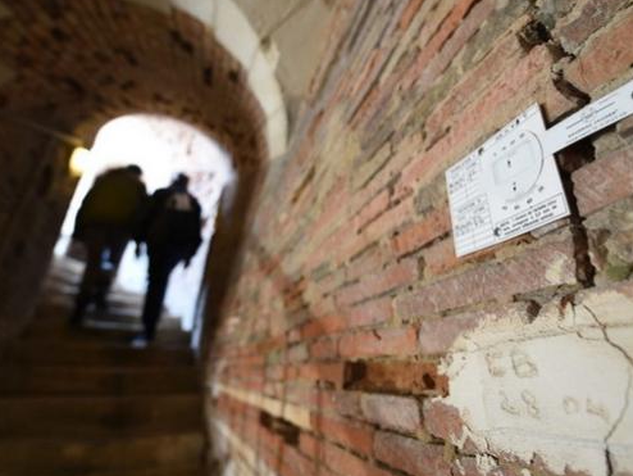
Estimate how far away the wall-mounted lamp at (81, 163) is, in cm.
437.5
